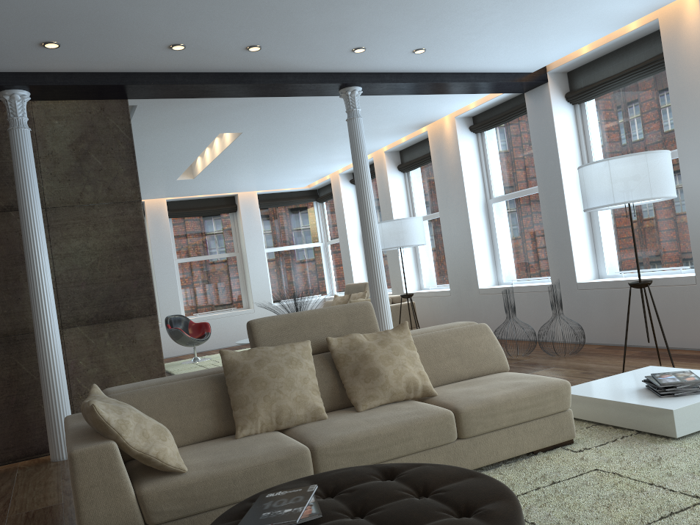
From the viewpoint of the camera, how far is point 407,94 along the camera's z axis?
6838 mm

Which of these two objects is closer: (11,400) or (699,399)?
(699,399)

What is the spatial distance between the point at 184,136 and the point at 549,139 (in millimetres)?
4191

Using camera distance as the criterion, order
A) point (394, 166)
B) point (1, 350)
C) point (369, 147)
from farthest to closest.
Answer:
point (394, 166) > point (369, 147) > point (1, 350)

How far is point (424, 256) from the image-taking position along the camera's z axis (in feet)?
34.5

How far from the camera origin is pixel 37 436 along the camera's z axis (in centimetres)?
521

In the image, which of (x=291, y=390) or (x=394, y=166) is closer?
(x=291, y=390)

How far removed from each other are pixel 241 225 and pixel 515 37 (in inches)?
325

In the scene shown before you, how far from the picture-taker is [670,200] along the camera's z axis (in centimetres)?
636

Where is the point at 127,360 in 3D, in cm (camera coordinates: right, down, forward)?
(-190, 84, 554)

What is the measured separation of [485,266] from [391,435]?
5.99 meters

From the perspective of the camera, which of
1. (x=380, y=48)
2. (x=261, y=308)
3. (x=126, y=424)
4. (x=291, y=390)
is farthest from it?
(x=261, y=308)

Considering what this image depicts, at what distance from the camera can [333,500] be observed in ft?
7.43

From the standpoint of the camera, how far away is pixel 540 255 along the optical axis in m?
8.08

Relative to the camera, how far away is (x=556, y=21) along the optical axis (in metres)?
5.57

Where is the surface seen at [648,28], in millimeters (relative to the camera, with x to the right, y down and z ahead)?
(2773, -2179, 6110)

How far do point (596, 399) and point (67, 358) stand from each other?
4070mm

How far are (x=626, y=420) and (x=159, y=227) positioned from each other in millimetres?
10202

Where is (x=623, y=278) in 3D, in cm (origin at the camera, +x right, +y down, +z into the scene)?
(282, 17, 674)

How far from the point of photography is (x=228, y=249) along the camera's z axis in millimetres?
13261

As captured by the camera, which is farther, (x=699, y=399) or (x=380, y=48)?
(x=380, y=48)

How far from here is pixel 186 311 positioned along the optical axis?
1277cm

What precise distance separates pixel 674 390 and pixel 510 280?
4.94 meters
